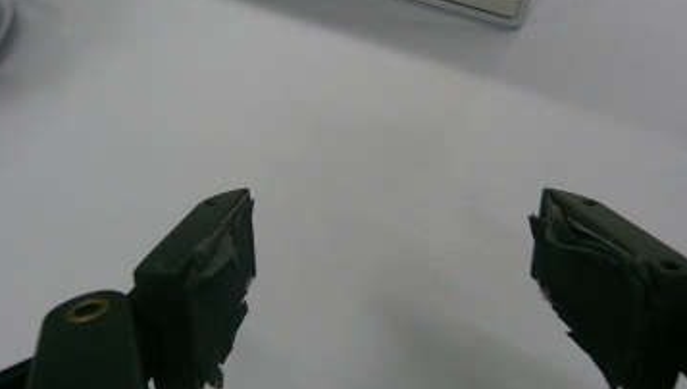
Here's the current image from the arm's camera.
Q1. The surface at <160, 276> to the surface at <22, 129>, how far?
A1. 18.7 centimetres

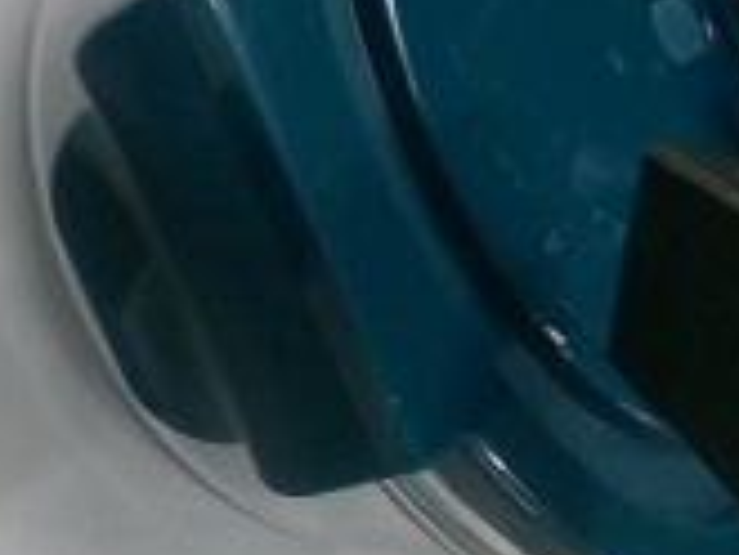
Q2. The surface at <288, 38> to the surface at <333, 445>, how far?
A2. 3.8 centimetres

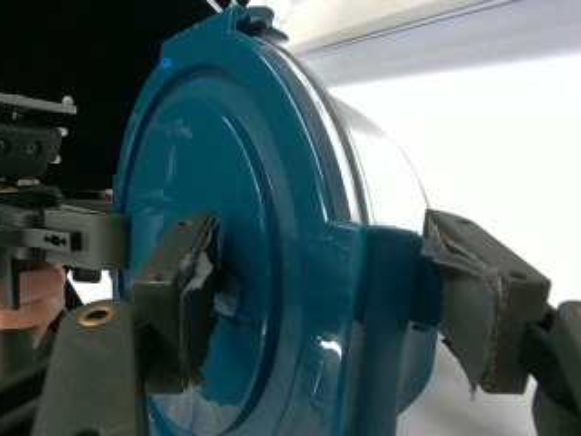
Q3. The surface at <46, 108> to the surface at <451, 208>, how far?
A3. 23.2 centimetres

